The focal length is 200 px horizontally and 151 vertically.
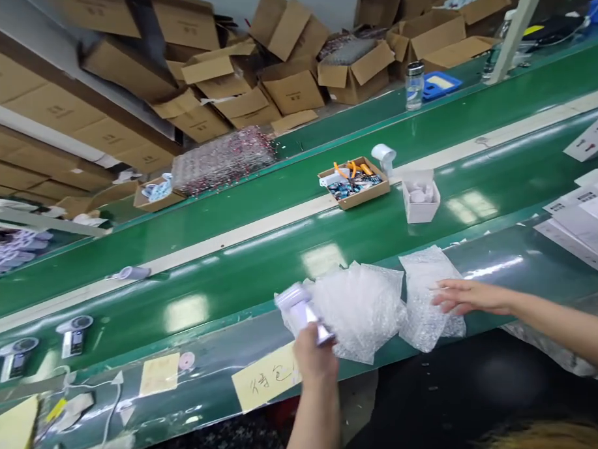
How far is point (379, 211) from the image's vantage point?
0.696 meters

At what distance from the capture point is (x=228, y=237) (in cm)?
86.7

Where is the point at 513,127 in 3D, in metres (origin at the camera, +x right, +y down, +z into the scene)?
(0.752, -0.463, 0.562)

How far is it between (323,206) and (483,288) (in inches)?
22.62

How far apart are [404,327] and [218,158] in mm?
1115

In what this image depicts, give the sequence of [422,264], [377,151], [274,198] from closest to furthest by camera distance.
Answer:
[422,264] < [377,151] < [274,198]

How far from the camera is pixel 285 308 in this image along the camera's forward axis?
43.8cm

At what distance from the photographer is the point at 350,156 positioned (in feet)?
3.273

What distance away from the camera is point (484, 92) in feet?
2.598

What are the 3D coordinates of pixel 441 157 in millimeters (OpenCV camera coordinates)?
(512, -329, 642)

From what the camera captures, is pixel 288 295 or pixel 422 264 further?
pixel 422 264

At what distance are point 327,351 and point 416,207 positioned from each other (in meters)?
0.440

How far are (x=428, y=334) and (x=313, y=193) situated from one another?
80.1 cm

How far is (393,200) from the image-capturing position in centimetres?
67.0

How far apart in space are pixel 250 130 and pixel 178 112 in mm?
2069

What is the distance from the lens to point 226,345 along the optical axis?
2.181 feet

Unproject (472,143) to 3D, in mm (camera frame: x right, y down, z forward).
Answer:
(616, -390, 608)

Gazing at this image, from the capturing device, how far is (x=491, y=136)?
593mm

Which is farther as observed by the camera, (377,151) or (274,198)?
(274,198)

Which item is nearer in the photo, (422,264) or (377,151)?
(422,264)

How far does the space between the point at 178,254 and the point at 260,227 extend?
0.387 meters

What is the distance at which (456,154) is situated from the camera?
0.621 metres

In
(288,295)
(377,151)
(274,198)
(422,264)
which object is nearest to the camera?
(288,295)
